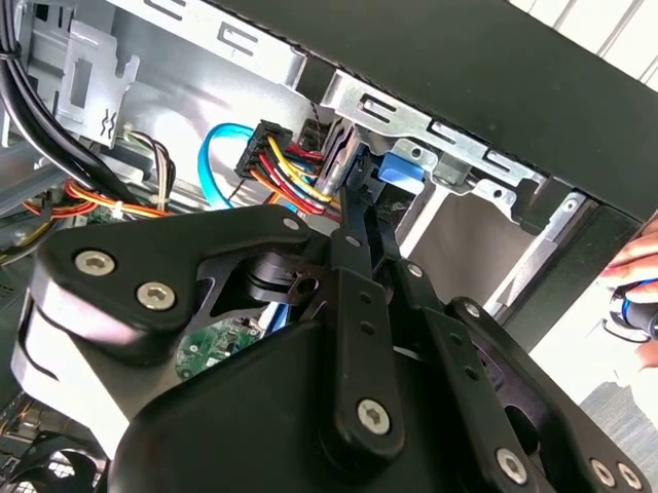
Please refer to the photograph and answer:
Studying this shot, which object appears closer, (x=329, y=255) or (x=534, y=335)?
(x=329, y=255)

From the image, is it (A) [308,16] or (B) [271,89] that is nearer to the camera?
(A) [308,16]

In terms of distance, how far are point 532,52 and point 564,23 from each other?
204mm

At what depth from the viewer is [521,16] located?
0.376 feet

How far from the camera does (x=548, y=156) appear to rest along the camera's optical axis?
132mm

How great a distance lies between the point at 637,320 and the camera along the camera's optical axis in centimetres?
34.1

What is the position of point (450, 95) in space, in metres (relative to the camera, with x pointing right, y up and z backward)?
(0.038, 0.046, -0.124)

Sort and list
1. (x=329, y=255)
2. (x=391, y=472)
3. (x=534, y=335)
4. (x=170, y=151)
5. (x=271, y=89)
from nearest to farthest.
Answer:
1. (x=391, y=472)
2. (x=329, y=255)
3. (x=534, y=335)
4. (x=271, y=89)
5. (x=170, y=151)

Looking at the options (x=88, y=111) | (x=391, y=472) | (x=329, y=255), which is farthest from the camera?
(x=88, y=111)

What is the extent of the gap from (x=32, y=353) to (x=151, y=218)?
3.3 centimetres

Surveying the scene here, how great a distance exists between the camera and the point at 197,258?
84 mm

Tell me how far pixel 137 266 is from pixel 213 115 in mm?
246

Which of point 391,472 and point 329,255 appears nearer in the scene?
point 391,472

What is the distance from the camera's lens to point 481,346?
107mm

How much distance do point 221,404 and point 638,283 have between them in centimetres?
38.6

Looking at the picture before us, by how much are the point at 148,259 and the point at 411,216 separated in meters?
0.11

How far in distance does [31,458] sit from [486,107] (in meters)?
0.41

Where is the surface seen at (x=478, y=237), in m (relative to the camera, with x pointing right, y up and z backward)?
(0.085, 0.004, -0.230)

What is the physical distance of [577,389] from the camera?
1.377ft

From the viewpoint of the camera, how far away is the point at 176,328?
2.68 inches

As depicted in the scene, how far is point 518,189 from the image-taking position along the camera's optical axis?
0.15 metres

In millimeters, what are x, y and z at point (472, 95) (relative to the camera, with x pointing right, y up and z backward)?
(44, 46, -124)

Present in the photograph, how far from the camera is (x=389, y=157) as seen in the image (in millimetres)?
149
